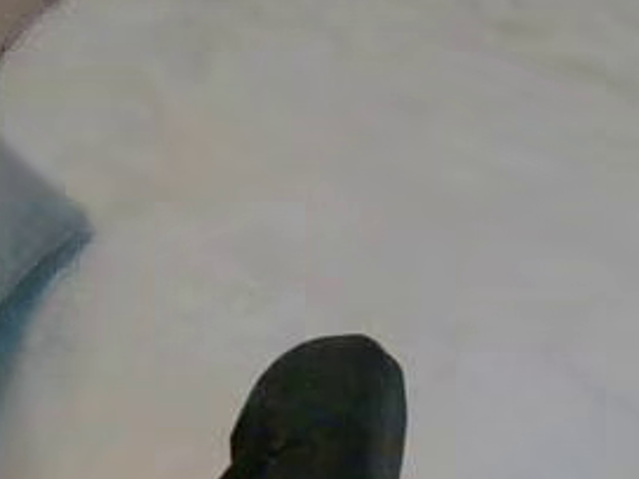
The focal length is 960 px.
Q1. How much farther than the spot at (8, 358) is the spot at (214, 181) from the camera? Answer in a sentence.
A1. The extra depth of the spot at (214, 181) over the spot at (8, 358) is 13.1 centimetres.

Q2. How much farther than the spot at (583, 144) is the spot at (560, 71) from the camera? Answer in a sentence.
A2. The extra depth of the spot at (560, 71) over the spot at (583, 144) is 11.0 centimetres.

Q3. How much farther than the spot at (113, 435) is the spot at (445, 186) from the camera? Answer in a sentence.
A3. The extra depth of the spot at (445, 186) over the spot at (113, 435) is 15.2 centimetres.

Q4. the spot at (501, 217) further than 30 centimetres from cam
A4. yes

